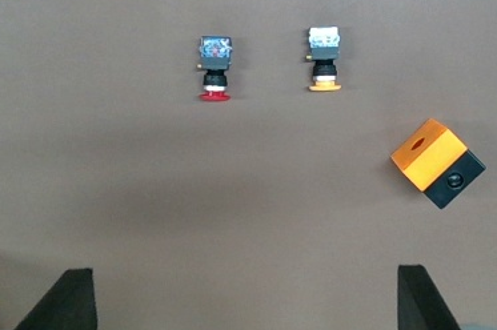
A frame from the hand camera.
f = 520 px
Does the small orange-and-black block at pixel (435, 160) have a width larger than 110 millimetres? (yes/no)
No.
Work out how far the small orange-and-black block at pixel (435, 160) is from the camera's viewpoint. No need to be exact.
58 centimetres.
